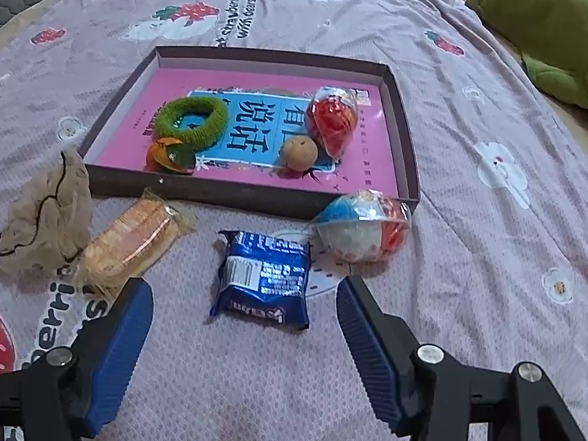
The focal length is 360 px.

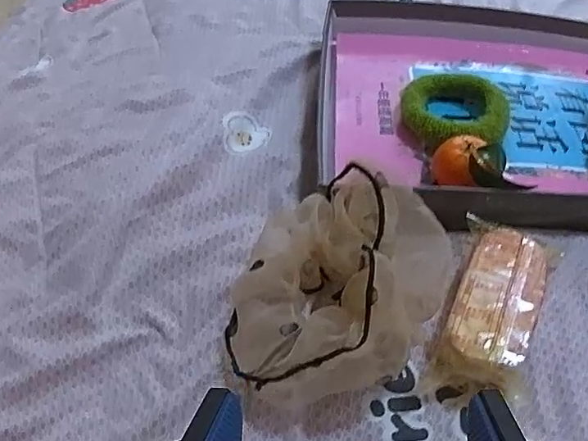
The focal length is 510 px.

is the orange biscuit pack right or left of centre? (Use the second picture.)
right
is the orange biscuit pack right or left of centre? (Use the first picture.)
left
